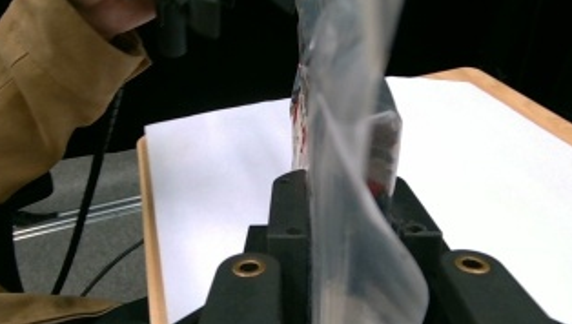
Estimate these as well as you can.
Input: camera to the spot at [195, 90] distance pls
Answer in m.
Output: about 1.202 m
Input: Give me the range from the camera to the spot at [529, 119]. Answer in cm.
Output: about 55.7 cm
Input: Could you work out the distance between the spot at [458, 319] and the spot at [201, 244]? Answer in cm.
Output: about 35.0 cm
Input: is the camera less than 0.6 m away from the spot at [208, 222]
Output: yep
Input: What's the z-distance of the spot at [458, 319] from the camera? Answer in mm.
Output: about 63 mm
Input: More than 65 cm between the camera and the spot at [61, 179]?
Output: yep
